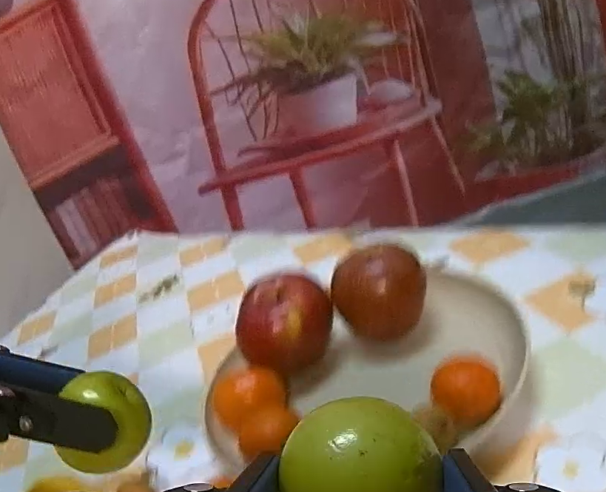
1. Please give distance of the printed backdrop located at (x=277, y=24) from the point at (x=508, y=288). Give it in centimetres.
68.5 centimetres
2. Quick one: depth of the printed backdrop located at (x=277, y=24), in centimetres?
88.8 centimetres
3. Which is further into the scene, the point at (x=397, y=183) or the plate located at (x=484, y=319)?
the point at (x=397, y=183)
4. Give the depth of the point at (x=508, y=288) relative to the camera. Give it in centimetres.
37.1 centimetres
